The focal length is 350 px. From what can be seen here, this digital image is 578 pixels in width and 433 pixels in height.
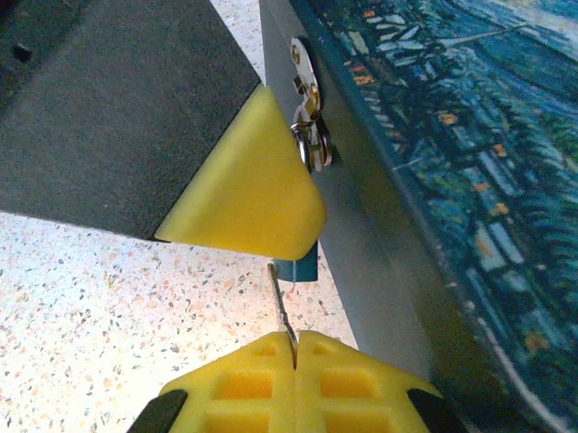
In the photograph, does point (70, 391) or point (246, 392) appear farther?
point (70, 391)

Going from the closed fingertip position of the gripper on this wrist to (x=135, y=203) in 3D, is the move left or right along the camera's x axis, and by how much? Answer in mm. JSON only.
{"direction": "left", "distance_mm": 29}

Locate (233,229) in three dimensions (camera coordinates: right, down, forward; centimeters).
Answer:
(-1.1, 0.2, 7.1)

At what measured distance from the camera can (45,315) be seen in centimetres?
17.8

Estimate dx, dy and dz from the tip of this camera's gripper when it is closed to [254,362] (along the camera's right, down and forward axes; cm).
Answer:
(-0.9, -0.5, -1.9)

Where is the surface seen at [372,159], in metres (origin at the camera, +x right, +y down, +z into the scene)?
(0.016, -0.012, 0.068)

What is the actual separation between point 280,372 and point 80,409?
0.427 ft

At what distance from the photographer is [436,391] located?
64mm

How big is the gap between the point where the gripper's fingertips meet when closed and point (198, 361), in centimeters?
7.4

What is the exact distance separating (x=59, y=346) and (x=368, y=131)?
178mm

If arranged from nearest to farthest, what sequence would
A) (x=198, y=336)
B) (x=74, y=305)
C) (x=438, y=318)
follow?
(x=438, y=318)
(x=198, y=336)
(x=74, y=305)

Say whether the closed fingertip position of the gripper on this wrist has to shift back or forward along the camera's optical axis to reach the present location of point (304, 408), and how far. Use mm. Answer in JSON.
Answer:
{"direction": "back", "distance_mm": 35}

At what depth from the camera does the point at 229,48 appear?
6.4cm

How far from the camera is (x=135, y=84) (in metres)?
0.059

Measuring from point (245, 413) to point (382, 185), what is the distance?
0.154 feet

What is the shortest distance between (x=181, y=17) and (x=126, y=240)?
0.153 metres

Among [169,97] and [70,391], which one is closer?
[169,97]

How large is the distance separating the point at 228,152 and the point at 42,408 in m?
0.164

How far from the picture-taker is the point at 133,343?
0.160 metres

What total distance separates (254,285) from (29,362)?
0.115m

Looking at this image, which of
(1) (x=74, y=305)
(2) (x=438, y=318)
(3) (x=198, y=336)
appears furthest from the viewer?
(1) (x=74, y=305)

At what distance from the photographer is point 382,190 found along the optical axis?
6.7cm

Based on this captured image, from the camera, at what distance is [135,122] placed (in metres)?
0.060

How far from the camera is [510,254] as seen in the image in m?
0.051

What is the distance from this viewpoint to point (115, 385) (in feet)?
0.500

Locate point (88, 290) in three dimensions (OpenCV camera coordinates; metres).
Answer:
(-0.103, 0.036, 0.179)
